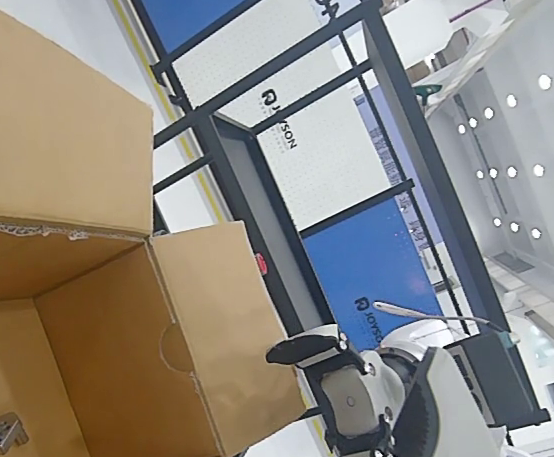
[INFO] front-most of point (273, 136), point (461, 124): Point (273, 136).
[INFO] Distance (point (461, 124), point (273, 136)): 3.89 m.
[INFO] point (331, 265) camera range: 3.03 m.
